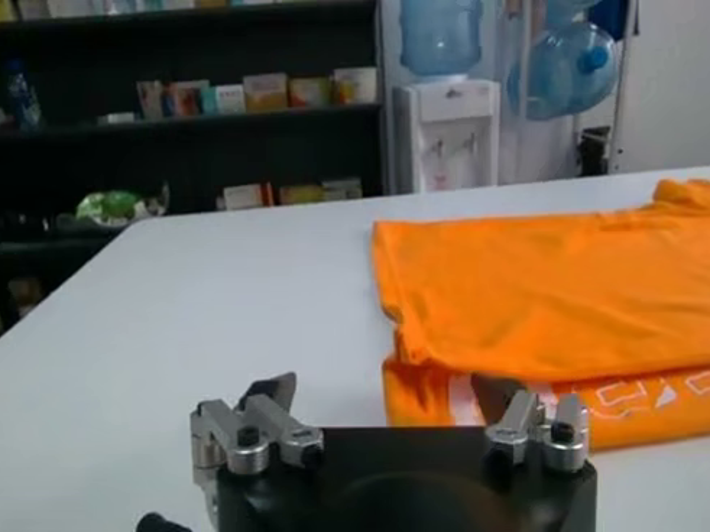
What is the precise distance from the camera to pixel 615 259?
1.357ft

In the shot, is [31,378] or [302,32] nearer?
[31,378]

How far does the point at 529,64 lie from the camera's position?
1542 mm

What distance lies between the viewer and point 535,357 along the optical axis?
0.960 feet

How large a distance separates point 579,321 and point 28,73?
201.5 cm

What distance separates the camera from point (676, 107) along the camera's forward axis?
6.255 ft

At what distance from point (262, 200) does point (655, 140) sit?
5.339 ft

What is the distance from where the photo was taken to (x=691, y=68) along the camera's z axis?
6.076ft

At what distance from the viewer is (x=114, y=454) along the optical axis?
248 mm

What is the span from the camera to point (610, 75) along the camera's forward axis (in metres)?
1.44

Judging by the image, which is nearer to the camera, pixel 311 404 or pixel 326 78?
pixel 311 404

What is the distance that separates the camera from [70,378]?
31.6 centimetres

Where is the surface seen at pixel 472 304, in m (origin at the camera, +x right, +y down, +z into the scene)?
(0.089, 0.029, 0.362)

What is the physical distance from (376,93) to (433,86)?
7.70 inches

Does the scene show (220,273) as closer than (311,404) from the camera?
No

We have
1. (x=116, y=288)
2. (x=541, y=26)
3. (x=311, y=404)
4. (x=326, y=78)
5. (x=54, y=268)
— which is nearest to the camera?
(x=311, y=404)

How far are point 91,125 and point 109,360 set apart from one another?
148.7cm

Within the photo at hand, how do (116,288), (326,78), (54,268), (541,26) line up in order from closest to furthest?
(116,288) < (541,26) < (326,78) < (54,268)

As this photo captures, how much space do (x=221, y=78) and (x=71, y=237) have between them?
0.78 metres

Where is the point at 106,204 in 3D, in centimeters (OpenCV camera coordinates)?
(-85.3, -21.0, 164.7)

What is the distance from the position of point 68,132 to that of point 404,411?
167.3 centimetres

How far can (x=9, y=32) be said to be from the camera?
1466 millimetres

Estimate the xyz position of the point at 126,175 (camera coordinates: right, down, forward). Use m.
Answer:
(-0.867, -0.342, 1.823)
